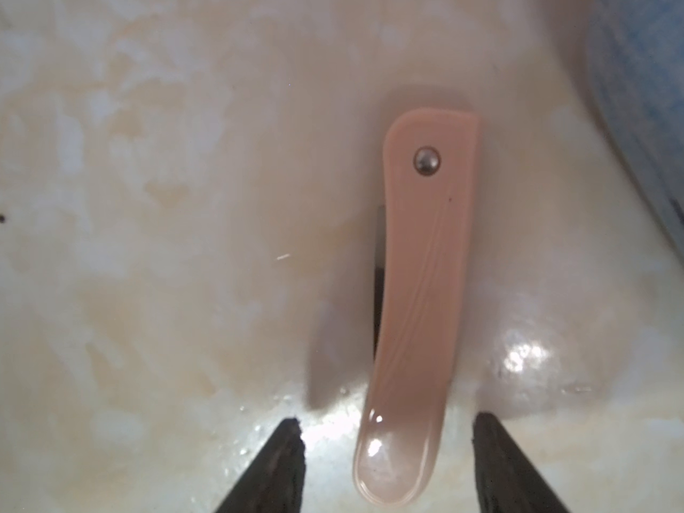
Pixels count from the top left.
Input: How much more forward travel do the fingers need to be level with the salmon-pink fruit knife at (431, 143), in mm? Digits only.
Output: 24
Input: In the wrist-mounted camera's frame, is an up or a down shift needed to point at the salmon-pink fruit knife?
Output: up
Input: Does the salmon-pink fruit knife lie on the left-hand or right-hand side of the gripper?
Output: right
